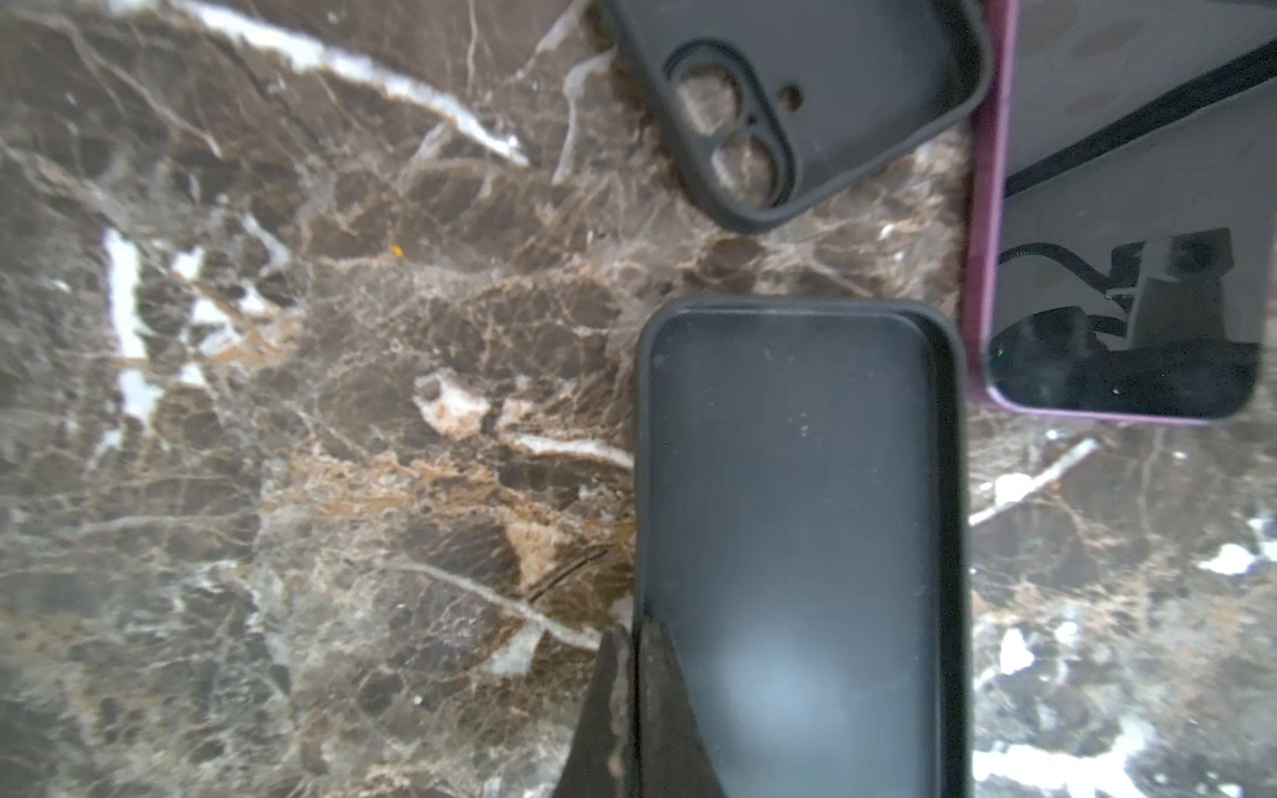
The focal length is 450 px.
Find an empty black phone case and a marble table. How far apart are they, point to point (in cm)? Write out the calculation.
Empty black phone case: at (795, 539), depth ≈ 10.5 cm
Marble table: at (346, 414), depth ≈ 10.2 cm
Offset in the image plane ≈ 10.7 cm
Depth offset = 10.5 − 10.2 = 0.3 cm
Straight-line distance = √(offset in the image plane² + depth offset²) = √(10.7² + 0.3²) = 10.7 cm
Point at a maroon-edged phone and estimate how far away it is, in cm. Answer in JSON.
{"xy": [1119, 228], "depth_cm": 10.5}
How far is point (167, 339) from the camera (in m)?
0.099
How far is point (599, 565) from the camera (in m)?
0.106
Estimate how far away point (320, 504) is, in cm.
10.2
